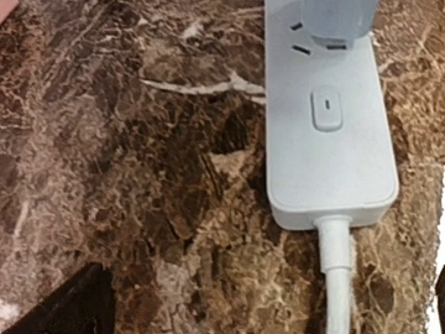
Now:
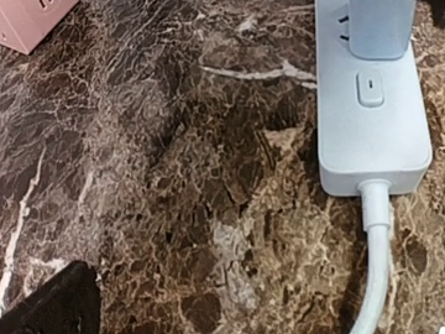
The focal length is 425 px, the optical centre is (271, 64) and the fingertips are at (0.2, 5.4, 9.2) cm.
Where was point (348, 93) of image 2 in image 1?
[301, 115]
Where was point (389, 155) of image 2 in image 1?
[349, 188]
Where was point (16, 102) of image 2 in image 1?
out of view
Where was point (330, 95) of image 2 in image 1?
[281, 116]
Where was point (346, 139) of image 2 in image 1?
[299, 170]
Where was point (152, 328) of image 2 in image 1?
out of view
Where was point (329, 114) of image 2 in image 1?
[280, 140]
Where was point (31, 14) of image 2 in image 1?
out of view
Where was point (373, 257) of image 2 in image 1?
[332, 305]
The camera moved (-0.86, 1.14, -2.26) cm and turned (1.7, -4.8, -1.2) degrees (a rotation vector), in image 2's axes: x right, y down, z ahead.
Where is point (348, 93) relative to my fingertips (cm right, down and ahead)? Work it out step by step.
Match in image 1: (301, 115)
Lens distortion: small
Corrected for the turn = (301, 115) rotated by (-1.7, 4.8, 1.2) degrees = (336, 129)
Shift in y = 129 - 93 = 36 px
Pixels from centre = 129 - 64 = 65 px
Depth = (focal length * move down - pixels from centre * move ahead) / shift = (425 * 1.14 - 65 * (-2.26)) / 36 = (484.5 - (-146.9)) / 36 = 631.4 / 36 = 17.5 cm
Right of the camera = (x - centre x) * depth / focal length = (348 - 271) * 17.5 / 425 = 3.2 cm
Down from the camera = (y - centre y) * depth / focal length = (93 - 64) * 17.5 / 425 = 1.2 cm
Offset = (right, down, depth) - fingertips = (3.2, 1.2, 17.5) - (0.2, 5.4, 9.2) = (3.0, -4.2, 8.3) cm
Between the fingers? no
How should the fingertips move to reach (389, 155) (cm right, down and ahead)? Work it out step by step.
Match in image 1: (349, 188)
Lens distortion: small
Corrected for the turn = (349, 188) rotated by (-1.7, 4.8, 1.2) degrees = (385, 206)
Shift in y = 206 - 155 = 51 px
Pixels from centre = 206 - 64 = 142 px
Depth = (focal length * move down - pixels from centre * move ahead) / shift = (425 * 1.14 - 142 * (-2.26)) / 51 = (484.5 - (-320.92)) / 51 = 805.42 / 51 = 15.8 cm
Right of the camera: about 4.6 cm
Down from the camera: about 3.5 cm
Offset = (right, down, depth) - fingertips = (4.6, 3.5, 15.8) - (0.2, 5.4, 9.2) = (4.4, -1.9, 6.6) cm
Between the fingers? no
